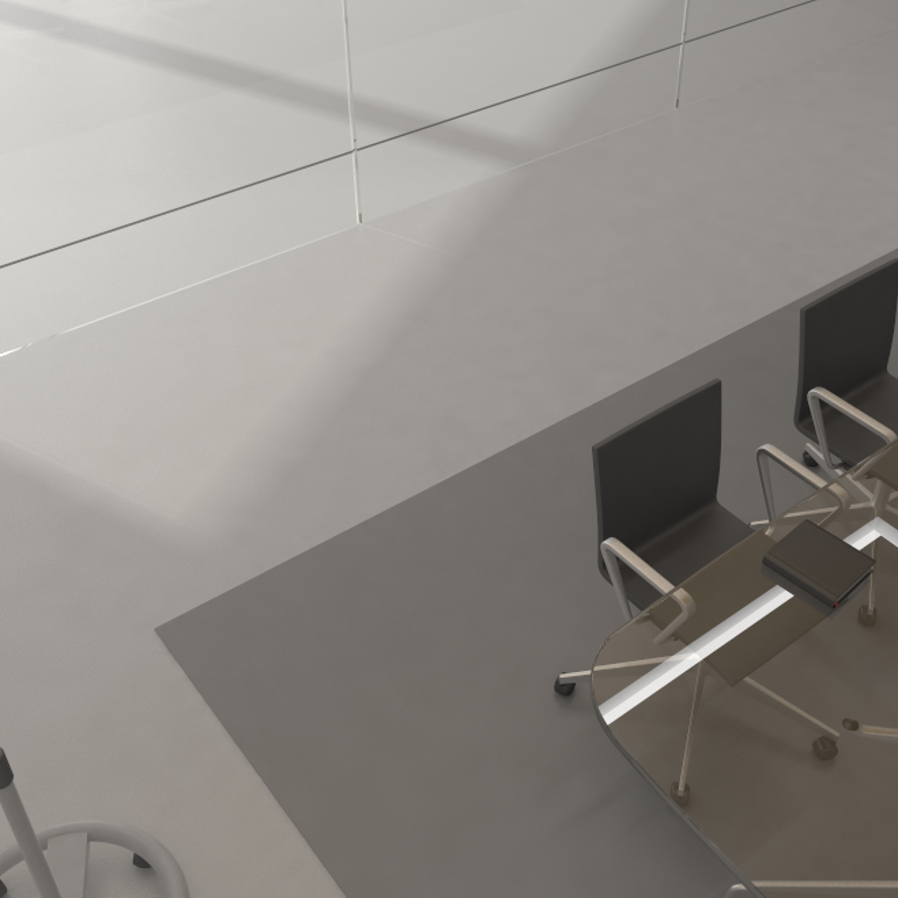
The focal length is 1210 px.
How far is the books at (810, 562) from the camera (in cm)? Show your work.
Edge pixels: (776, 543), (855, 592)
Physical span ≈ 20.2 cm
Apparent span = √((855 − 776)² + (592 − 543)²) = 93 px
Distance from the camera = focal length × physical span ÷ apparent span = 1210 × 20.2 ÷ 93 = 262.8 cm
